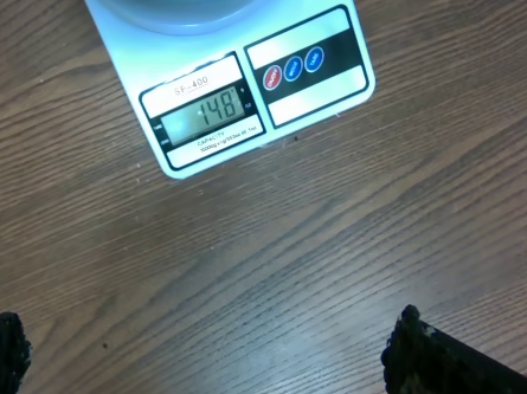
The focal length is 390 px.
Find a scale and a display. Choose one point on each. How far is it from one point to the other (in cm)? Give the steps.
Scale: pixel (240, 60), depth ≈ 24.4 cm
Display: pixel (217, 109), depth ≈ 25.2 cm
Gap in the image plane ≈ 3.3 cm
Depth gap = 25.2 − 24.4 = 0.8 cm
Distance = √(gap in the image plane² + depth gap²) = √(3.3² + 0.8²) = 3.4 cm
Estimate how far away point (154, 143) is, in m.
0.257
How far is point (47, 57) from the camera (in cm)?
26.3
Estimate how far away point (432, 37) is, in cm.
26.2
